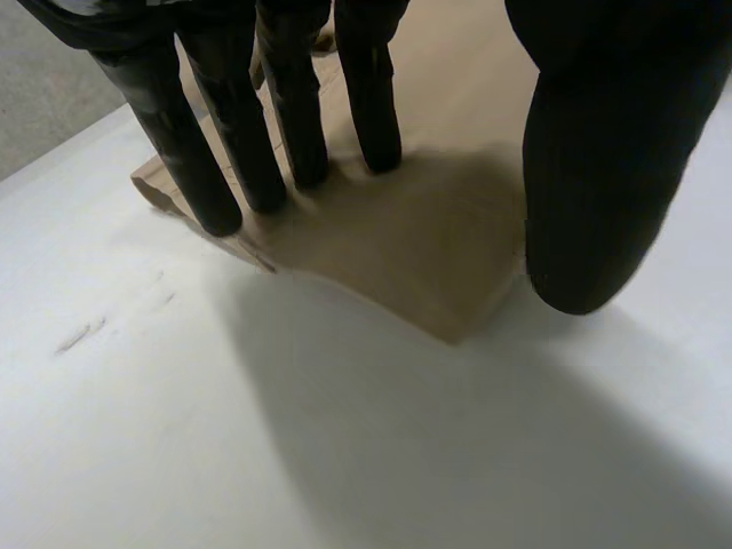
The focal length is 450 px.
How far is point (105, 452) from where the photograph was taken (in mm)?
148

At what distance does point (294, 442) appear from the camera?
12.8 centimetres

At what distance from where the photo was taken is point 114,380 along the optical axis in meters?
0.172

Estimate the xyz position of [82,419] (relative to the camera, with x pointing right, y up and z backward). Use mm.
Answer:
(-104, -52, -163)

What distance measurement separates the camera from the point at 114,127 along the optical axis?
1.817ft

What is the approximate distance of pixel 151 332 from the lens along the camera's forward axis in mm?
184

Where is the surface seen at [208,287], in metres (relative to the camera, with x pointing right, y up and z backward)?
(-0.066, -0.004, -0.188)

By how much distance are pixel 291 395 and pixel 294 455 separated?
0.020 m

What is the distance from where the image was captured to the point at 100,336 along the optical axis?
0.647 feet

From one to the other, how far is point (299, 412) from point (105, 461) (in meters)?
0.069

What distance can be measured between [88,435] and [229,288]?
0.234 ft

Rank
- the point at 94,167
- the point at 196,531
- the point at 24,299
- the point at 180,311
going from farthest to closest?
the point at 94,167, the point at 24,299, the point at 180,311, the point at 196,531

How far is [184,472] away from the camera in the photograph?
0.133m

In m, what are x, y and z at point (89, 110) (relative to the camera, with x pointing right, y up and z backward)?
(-0.401, 0.243, -0.643)

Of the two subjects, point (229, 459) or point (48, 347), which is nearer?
point (229, 459)

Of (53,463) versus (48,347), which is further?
(48,347)

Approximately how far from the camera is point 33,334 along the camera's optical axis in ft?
0.741

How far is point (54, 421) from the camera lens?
0.550 feet

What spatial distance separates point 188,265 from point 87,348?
0.181 ft

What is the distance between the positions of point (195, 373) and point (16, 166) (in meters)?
0.669

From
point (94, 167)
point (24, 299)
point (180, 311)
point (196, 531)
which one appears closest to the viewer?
point (196, 531)

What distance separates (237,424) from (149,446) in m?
0.032
